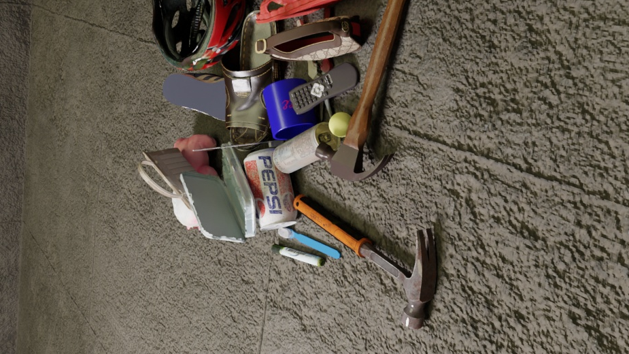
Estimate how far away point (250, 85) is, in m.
1.119
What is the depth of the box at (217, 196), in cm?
115.5
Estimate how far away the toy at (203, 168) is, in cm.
138.1
